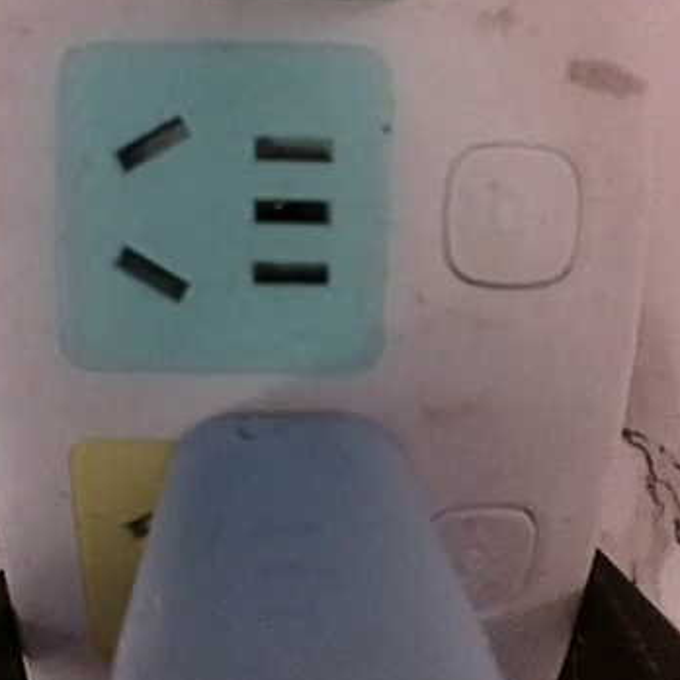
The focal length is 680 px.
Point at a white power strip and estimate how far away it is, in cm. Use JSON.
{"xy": [544, 38], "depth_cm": 6.4}
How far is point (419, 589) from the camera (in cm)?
5.1
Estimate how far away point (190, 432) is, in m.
0.069
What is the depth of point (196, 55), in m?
0.063
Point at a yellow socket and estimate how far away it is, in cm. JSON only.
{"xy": [110, 526], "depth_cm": 7.1}
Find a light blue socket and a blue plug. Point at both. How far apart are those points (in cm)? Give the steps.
Light blue socket: at (225, 208), depth ≈ 6.6 cm
Blue plug: at (290, 526), depth ≈ 5.6 cm
Difference in the image plane ≈ 2.9 cm
Depth difference = 6.6 − 5.6 = 1.0 cm
Straight-line distance = √(difference in the image plane² + depth difference²) = √(2.9² + 1.0²) = 3.1 cm
